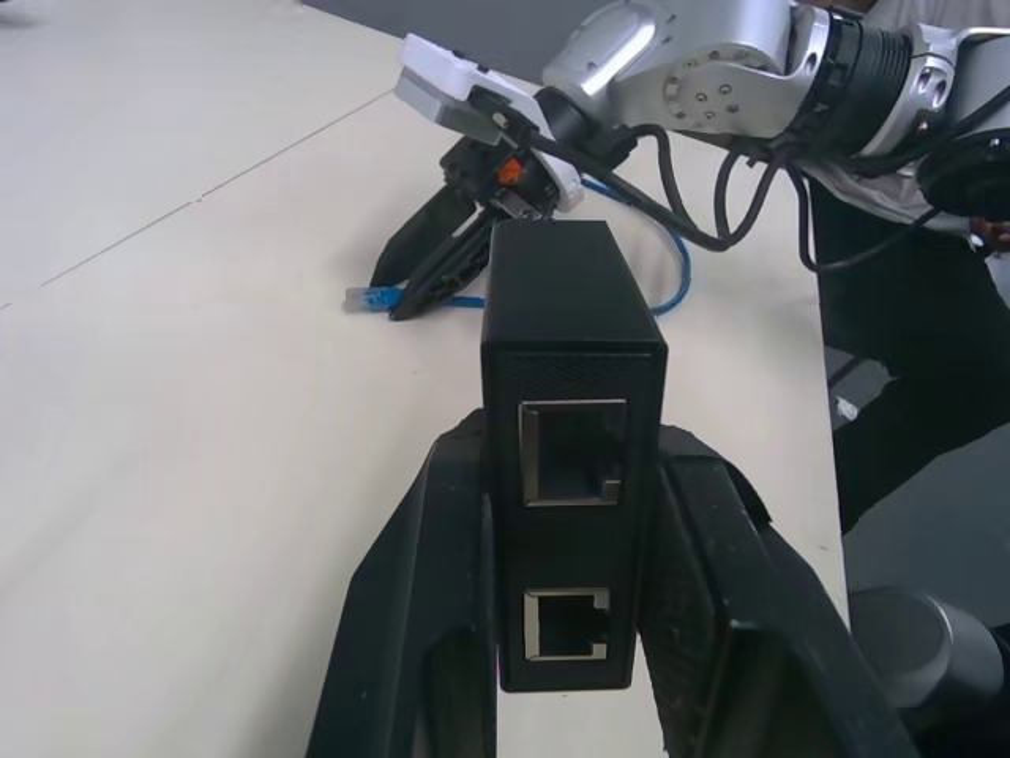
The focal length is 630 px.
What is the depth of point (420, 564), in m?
0.063
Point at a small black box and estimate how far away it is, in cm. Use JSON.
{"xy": [568, 458], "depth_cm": 7.2}
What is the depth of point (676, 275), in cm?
41.8
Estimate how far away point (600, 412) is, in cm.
7.0
